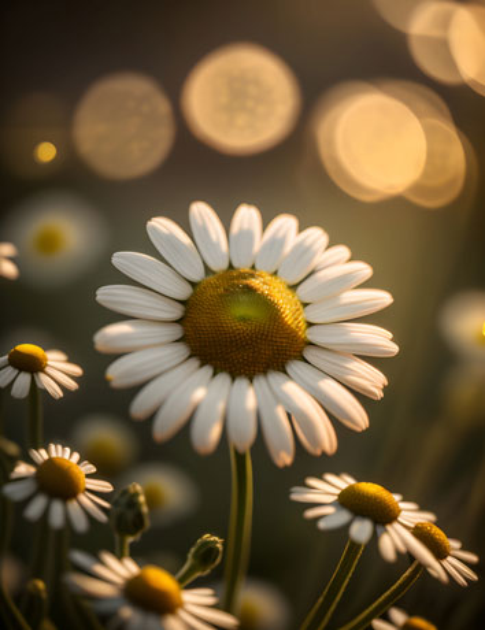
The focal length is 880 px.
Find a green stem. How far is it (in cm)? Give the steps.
Location: (239, 526)
Opposite edges: (232, 611), (243, 454)
Span in the image = sqrt((243 - 232)**2 + (611 - 454)**2) = 157 px
Actual span ~ 2.0 cm
Distance = focal length * actual span / span in the image = 880 * 2.0 / 157 = 11.2 cm
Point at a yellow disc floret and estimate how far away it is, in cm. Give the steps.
Location: (244, 322)
Opposite edges: (185, 314), (304, 332)
Span in the image = sqrt((304 - 185)**2 + (332 - 314)**2) = 120 px
Actual span ~ 1.7 cm
Distance = focal length * actual span / span in the image = 880 * 1.7 / 120 = 12.5 cm
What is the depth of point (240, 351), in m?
0.12
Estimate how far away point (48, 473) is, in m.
0.10
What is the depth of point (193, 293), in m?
0.13
